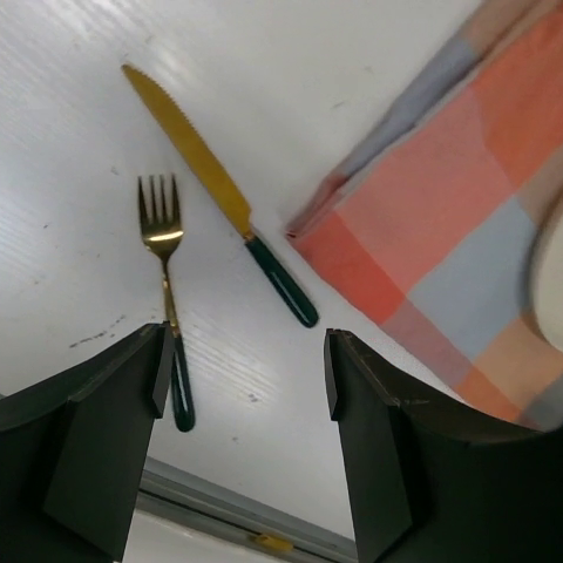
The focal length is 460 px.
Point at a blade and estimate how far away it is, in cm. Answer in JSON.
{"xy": [189, 143], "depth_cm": 25.3}
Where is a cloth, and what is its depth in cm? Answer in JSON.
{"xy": [424, 222], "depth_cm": 30.9}
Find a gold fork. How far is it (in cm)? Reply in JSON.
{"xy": [161, 223], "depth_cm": 26.7}
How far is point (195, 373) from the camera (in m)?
0.323
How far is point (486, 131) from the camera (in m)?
0.286
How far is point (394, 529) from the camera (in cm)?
7.9
